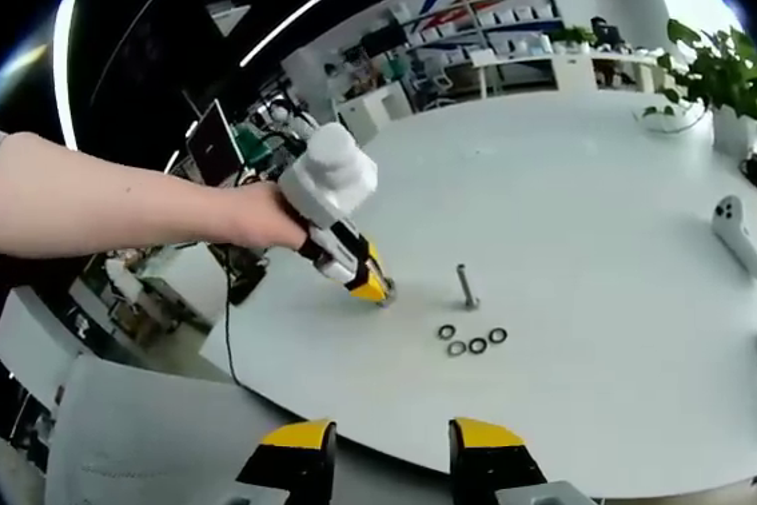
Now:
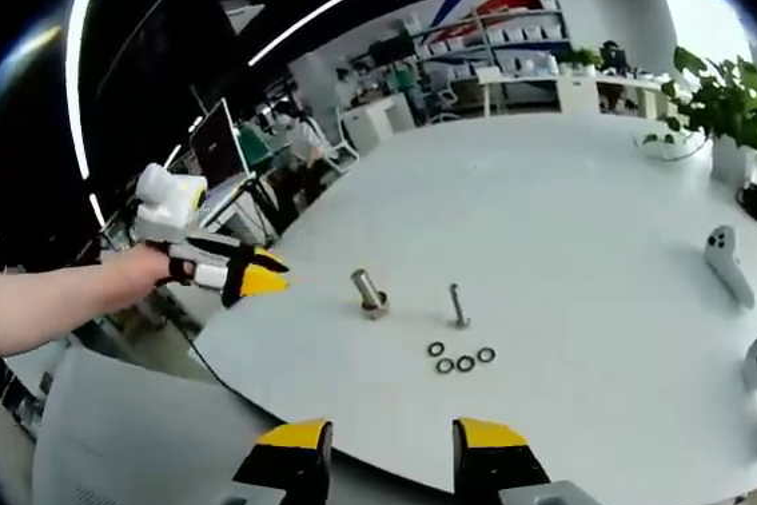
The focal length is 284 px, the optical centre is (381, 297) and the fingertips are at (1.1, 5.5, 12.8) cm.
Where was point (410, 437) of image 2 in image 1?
[418, 424]
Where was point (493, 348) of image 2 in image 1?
[504, 328]
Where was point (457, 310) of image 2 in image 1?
[465, 291]
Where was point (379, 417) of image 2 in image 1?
[389, 404]
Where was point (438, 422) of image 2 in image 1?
[447, 408]
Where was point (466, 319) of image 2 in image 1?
[476, 300]
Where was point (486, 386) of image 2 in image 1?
[498, 368]
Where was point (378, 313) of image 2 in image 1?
[386, 299]
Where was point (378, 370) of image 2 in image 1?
[387, 357]
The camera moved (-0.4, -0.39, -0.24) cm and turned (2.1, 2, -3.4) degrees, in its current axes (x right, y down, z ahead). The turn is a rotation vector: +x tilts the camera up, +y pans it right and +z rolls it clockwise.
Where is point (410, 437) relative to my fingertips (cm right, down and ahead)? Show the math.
Match in image 1: (418, 424)
Lens distortion: small
Corrected for the turn = (418, 424) rotated by (-2.1, -2, 3.4) degrees = (401, 438)
Parallax in x = 401 - 410 = -9 px, too small to triangulate
Estimated depth ≈ 23.8 cm
Right of the camera ≈ 2.7 cm
Down from the camera ≈ 13.0 cm
From the fingertips = (right, down, depth) - fingertips = (2.7, 13.0, 23.8) - (1.1, 5.5, 12.8) = (1.6, 7.5, 11.0) cm
Would closing now pinch that exact spot? no
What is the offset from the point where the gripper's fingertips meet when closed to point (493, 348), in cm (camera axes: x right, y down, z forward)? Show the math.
Match in image 1: (504, 328)
Lens distortion: small
Corrected for the turn = (504, 328) rotated by (-2.1, -2, 3.4) degrees = (491, 345)
Parallax in y = 345 - 348 = -3 px, too small to triangulate
Estimated depth ≈ 26.9 cm
Right of the camera ≈ 11.4 cm
Down from the camera ≈ 5.2 cm
From the fingertips = (right, down, depth) - fingertips = (11.4, 5.2, 26.9) - (1.1, 5.5, 12.8) = (10.3, -0.3, 14.1) cm
Would closing now pinch that exact spot? no
